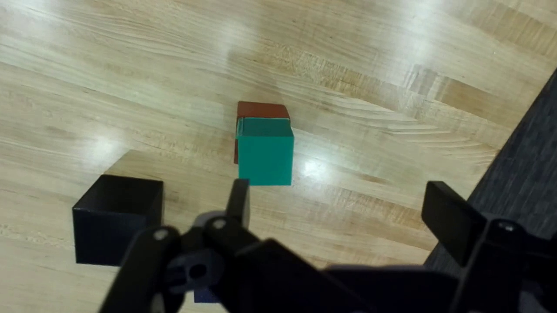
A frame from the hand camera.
Keeping the green block at [263, 134] where it is, which way must the black cube at [119, 208] be moved to reach it, right or left?
Answer:
right
To reach the green block at [263, 134], which vertical direction in the picture must the black cube at [119, 208] travel?
Answer:
up
Please say whether the green block at [263, 134] is narrow enough for gripper fingers that open to 0.08 m.
Answer:
yes
